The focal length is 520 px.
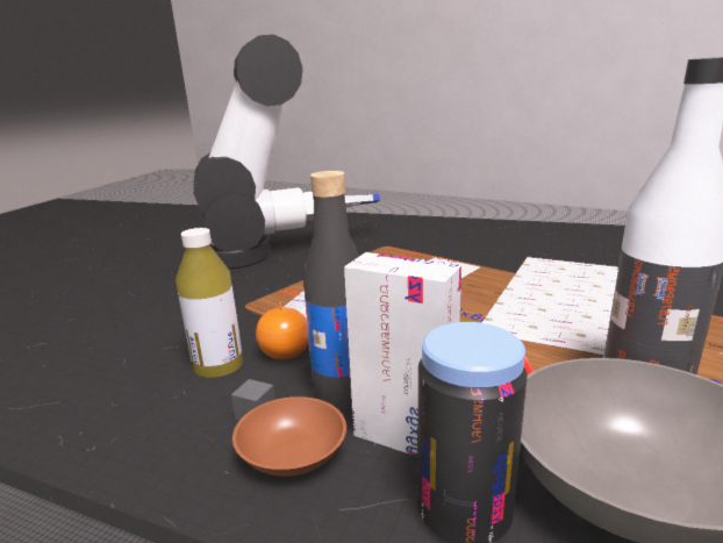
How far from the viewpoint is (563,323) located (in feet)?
2.20

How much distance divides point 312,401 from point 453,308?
172 millimetres

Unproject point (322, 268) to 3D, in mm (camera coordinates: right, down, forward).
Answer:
(-36, -3, 468)

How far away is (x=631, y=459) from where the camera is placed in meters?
0.43

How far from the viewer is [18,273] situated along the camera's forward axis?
0.95 meters

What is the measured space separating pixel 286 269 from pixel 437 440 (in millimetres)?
614

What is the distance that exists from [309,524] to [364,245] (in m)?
0.68

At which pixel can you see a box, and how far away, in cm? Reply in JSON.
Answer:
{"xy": [393, 338], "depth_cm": 41.9}

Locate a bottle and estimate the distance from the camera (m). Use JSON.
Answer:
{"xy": [678, 234], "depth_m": 0.424}

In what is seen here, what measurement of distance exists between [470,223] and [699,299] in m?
0.70

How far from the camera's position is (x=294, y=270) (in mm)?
905

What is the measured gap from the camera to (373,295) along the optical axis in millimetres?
415

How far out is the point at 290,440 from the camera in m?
0.47

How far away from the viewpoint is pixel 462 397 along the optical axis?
1.037 feet

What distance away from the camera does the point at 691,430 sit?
43.5cm

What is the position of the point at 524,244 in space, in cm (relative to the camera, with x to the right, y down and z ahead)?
(29.8, -4.8, 97.7)
